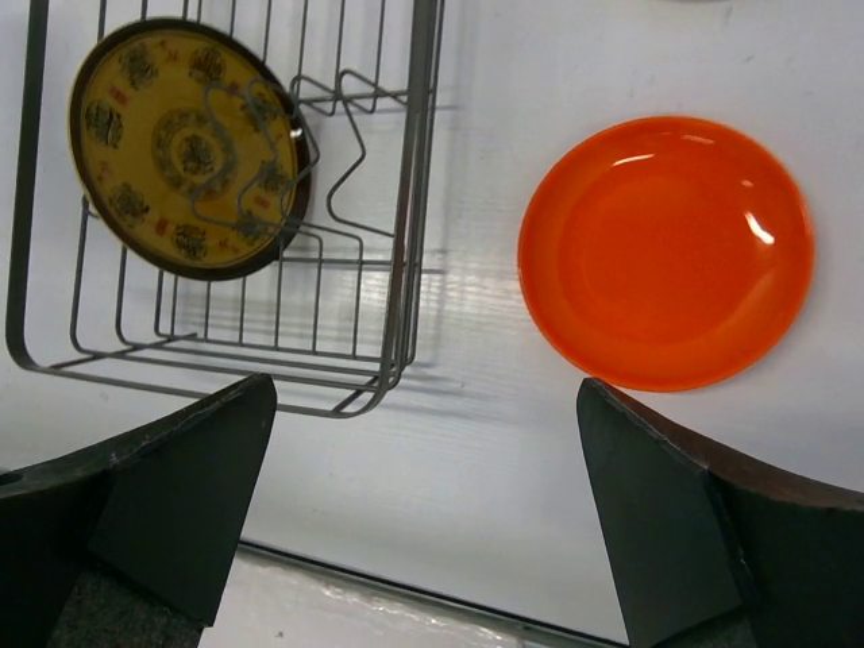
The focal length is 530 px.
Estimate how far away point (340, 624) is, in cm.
36.1
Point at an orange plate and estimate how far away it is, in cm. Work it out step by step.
Location: (667, 235)
Opposite edges: (519, 253), (813, 253)
Size in the image = 813 - 519 = 294 px
Real size ≈ 15.1 cm
Distance = focal length * real size / size in the image = 530 * 15.1 / 294 = 27.2 cm
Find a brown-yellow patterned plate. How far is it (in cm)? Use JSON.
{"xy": [154, 155], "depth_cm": 30.4}
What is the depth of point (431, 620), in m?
0.34
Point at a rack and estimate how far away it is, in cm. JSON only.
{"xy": [326, 317], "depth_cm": 37.1}
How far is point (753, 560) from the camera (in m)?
0.06
